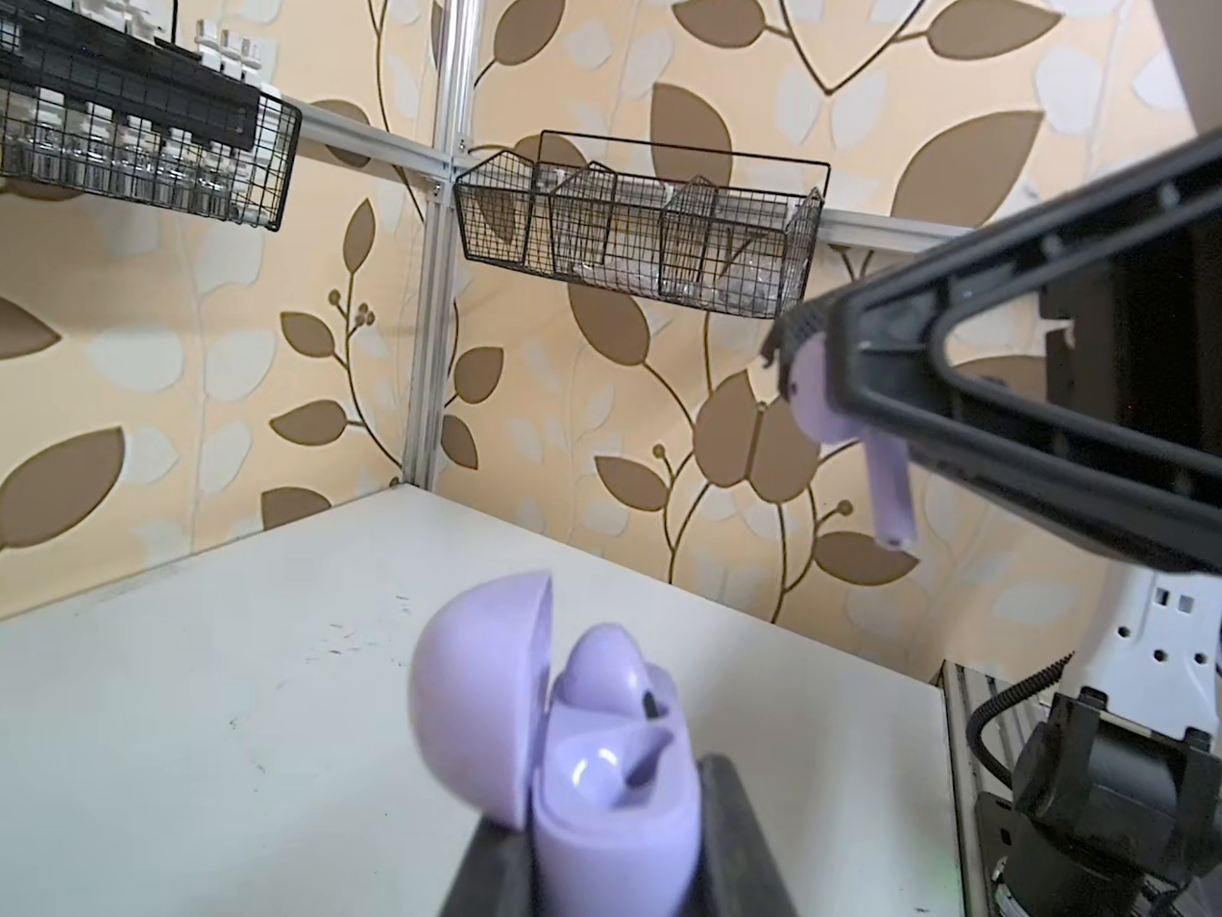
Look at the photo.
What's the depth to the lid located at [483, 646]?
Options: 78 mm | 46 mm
78 mm

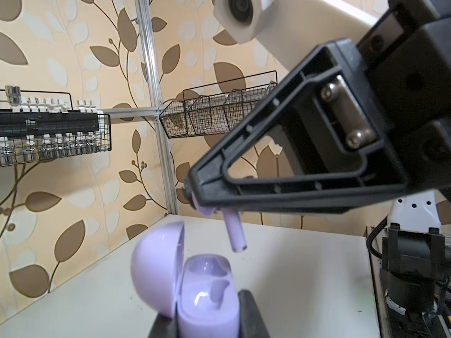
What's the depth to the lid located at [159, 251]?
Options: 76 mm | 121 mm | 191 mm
76 mm

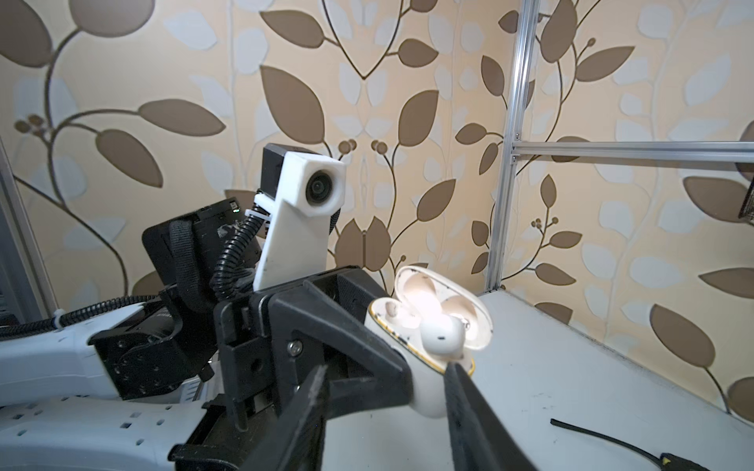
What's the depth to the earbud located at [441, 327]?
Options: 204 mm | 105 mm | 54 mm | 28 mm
105 mm

